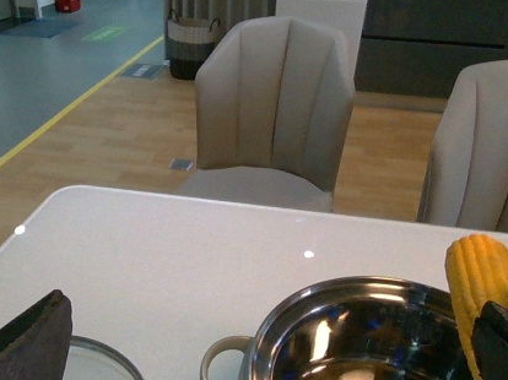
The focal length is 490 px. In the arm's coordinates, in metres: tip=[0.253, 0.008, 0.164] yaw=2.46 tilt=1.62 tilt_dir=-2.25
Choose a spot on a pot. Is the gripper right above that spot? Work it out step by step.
Pot: at (258, 365)
Where the gripper would land: below the image
Error right in the image ≈ 0.021 m
Error up in the image ≈ 0.193 m
Image right, in the arm's axes = (cos(yaw), sin(yaw)) = (cos(2.46), sin(2.46)) = (-0.777, 0.630)
Image up, in the arm's axes = (-sin(yaw), cos(yaw)) = (-0.630, -0.777)
Move = error right * image right + error up * image up = 0.021 * (-0.777, 0.630) + 0.193 * (-0.630, -0.777) = (-0.138, -0.137) m
Target = tip + move = (0.253, 0.008) + (-0.138, -0.137) = (0.115, -0.129) m
Length of the move = sqrt((-0.138)^2 + (-0.137)^2) = 0.194 m
Lined up (within 0.02 m)? 0.194 >= 0.02, so no
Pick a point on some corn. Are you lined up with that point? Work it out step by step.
Corn: at (484, 289)
Where the gripper would land: below the image
Error right in the image ≈ 0.143 m
Error up in the image ≈ 0.149 m
Image right, in the arm's axes = (cos(yaw), sin(yaw)) = (cos(2.46), sin(2.46)) = (-0.777, 0.630)
Image up, in the arm's axes = (-sin(yaw), cos(yaw)) = (-0.630, -0.777)
Move = error right * image right + error up * image up = 0.143 * (-0.777, 0.630) + 0.149 * (-0.630, -0.777) = (-0.205, -0.026) m
Target = tip + move = (0.253, 0.008) + (-0.205, -0.026) = (0.048, -0.018) m
Length of the move = sqrt((-0.205)^2 + (-0.026)^2) = 0.207 m
Lined up (within 0.02 m)? 0.207 >= 0.02, so no
